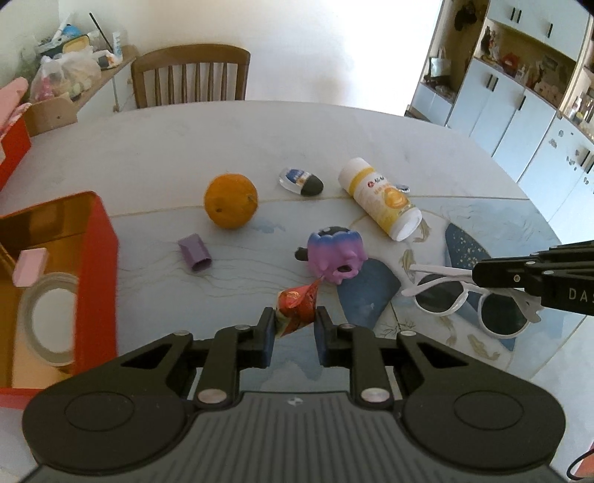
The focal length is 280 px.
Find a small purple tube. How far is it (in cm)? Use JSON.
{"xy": [195, 253], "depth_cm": 23.9}
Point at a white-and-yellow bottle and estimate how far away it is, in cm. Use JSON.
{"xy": [382, 197], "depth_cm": 28.7}
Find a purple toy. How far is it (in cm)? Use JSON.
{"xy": [336, 253], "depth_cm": 22.4}
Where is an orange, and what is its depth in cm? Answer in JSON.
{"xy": [230, 201], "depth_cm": 24.6}
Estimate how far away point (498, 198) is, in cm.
42.4
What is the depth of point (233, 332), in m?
0.098
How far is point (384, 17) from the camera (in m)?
0.843
